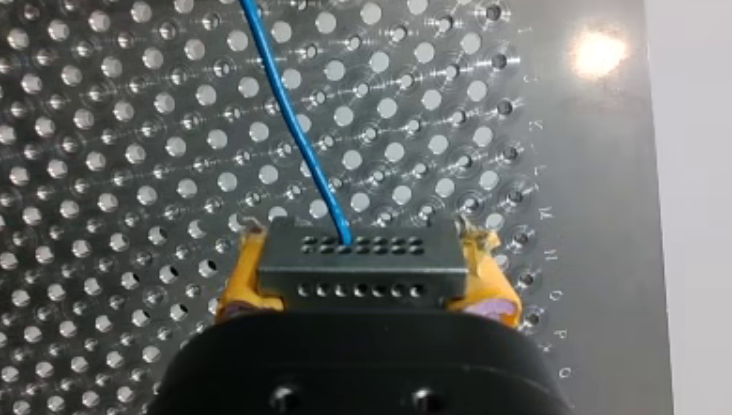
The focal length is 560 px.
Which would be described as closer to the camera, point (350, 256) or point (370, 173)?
point (350, 256)

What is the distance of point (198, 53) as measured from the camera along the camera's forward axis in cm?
27.5

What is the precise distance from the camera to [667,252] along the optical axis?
30.1 centimetres

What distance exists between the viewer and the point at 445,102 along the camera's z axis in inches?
11.11

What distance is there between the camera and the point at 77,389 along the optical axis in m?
0.30

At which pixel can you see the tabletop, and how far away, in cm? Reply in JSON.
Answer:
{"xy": [106, 175], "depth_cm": 28.3}

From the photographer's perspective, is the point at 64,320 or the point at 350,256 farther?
the point at 64,320

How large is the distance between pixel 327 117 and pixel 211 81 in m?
0.06

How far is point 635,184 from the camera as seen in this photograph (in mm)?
282

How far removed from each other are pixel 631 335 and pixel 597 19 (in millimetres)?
160

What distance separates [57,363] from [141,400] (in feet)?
0.16

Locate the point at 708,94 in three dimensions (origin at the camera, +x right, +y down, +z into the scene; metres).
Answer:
(0.173, -0.057, 0.289)

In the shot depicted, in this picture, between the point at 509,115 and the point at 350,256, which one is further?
the point at 509,115

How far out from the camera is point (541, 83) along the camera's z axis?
10.90 inches

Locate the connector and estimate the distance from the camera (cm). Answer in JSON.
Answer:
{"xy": [350, 290], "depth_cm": 11.3}

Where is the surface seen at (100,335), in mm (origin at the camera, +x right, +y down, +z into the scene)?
(-140, 67, 297)

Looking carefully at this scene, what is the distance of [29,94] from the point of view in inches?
10.65

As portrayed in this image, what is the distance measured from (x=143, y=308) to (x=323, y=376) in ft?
0.81

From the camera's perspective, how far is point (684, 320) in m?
0.31
